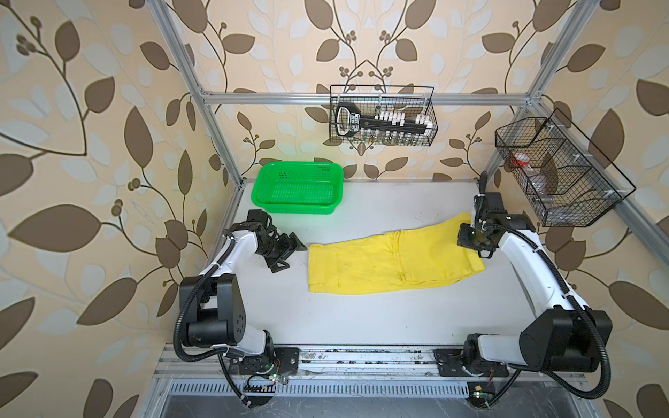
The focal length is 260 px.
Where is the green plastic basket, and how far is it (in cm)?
(281, 187), 120.5 cm
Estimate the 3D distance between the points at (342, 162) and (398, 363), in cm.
81.1
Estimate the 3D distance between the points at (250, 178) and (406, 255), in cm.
82.4
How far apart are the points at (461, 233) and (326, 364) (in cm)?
55.4
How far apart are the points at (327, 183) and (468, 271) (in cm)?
69.9
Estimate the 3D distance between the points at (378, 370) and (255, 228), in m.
0.538
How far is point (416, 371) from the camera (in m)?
0.744
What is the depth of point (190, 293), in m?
0.418
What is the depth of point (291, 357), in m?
0.756
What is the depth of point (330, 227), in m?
1.071
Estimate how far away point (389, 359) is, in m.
0.768
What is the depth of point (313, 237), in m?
1.073
